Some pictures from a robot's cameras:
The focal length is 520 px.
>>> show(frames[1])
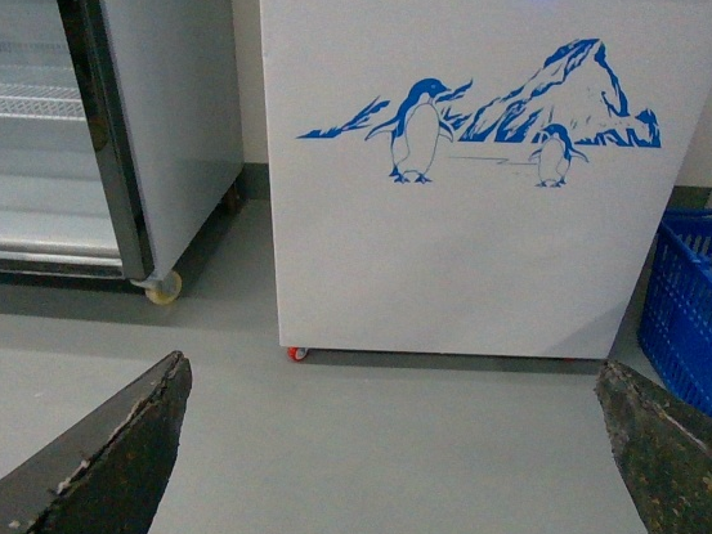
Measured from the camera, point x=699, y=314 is 27.9in away.
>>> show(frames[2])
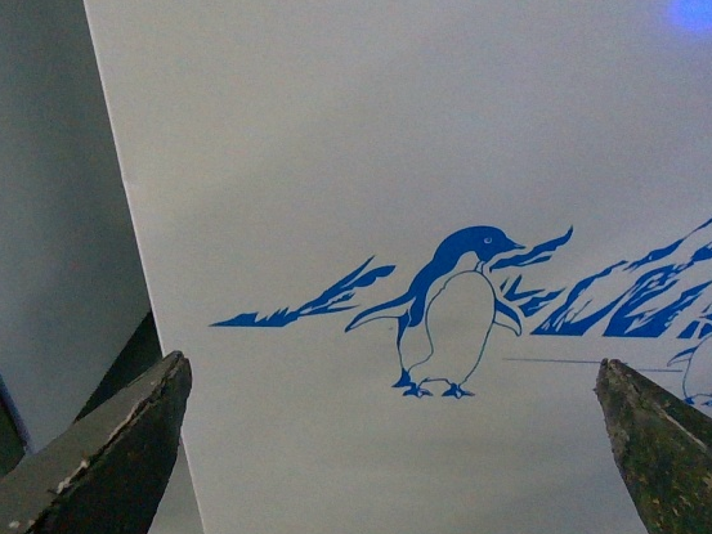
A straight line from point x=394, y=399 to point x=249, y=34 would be 8.4in long.
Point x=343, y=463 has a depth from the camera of 13.5in.
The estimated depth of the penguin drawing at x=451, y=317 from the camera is 11.1in.
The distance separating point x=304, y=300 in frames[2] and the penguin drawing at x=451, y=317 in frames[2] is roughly 3.2in.
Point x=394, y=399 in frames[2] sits 12.3in from the camera.
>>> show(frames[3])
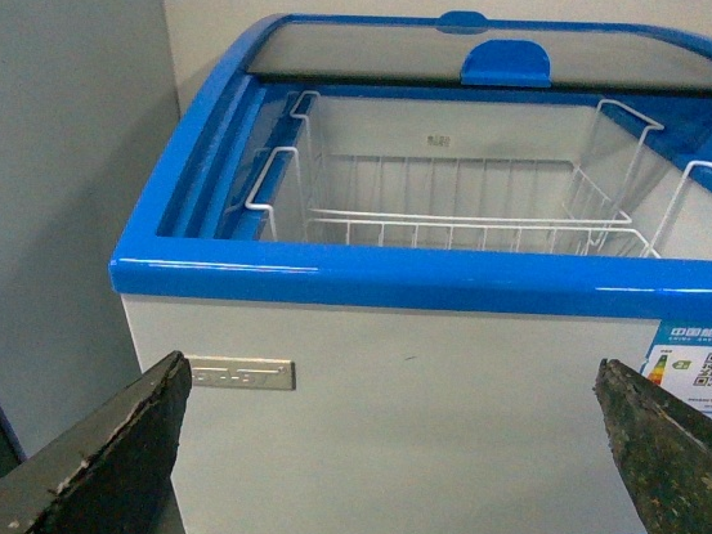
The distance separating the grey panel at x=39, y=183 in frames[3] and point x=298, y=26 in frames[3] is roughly 14.3in.
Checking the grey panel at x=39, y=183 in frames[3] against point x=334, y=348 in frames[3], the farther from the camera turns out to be the grey panel at x=39, y=183 in frames[3].
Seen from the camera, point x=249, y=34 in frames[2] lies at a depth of 8.6in.
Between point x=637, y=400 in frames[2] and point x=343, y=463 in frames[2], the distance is 11.2in.
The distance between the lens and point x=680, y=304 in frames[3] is 10.8in.
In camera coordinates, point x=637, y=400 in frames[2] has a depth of 3.5in.
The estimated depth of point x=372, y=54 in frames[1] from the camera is 22.1in.
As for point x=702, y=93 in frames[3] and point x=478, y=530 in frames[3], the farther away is point x=702, y=93 in frames[3].
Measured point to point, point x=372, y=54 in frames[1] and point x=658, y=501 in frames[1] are 21.7in apart.
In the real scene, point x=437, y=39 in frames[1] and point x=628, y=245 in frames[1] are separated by 14.4in, point to point.
